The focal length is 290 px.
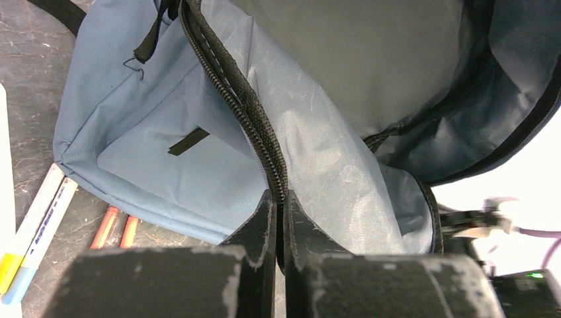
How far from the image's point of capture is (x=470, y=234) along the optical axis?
378 mm

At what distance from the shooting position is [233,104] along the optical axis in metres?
0.119

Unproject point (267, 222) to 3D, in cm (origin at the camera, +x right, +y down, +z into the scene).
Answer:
(-0.6, 2.1, 9.8)

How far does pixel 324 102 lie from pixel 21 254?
0.296 meters

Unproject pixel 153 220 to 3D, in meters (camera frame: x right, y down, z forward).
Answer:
(-0.151, 0.070, 0.327)

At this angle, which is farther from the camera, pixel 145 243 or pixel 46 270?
pixel 145 243

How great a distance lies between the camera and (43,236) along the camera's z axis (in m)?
0.266

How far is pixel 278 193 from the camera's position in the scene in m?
0.122

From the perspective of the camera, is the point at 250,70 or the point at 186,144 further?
the point at 186,144

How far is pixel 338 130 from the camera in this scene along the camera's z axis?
0.607 ft

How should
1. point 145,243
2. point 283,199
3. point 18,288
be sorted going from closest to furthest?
point 283,199, point 18,288, point 145,243

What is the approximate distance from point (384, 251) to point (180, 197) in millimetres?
204

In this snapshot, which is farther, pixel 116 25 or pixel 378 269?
pixel 116 25

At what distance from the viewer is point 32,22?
289 mm

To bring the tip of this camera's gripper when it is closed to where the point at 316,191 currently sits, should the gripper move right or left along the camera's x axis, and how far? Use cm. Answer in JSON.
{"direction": "right", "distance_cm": 2.1}

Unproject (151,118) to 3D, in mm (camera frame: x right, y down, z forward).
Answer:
(-115, -36, 244)

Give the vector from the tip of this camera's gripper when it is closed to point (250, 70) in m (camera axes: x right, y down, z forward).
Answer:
(-0.017, -0.067, 0.007)

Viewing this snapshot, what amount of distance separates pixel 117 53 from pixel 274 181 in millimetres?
190

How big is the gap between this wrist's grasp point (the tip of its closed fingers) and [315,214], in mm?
34

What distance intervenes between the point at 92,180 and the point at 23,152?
0.064 metres

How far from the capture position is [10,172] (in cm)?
25.7

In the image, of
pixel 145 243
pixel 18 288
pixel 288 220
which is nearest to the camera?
pixel 288 220

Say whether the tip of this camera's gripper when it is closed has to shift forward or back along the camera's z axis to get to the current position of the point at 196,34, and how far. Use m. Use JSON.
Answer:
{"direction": "back", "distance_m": 0.030}

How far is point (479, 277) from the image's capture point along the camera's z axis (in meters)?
0.032

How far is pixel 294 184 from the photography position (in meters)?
0.165

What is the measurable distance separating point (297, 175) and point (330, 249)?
0.090 meters

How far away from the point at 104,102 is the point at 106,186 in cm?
9.2
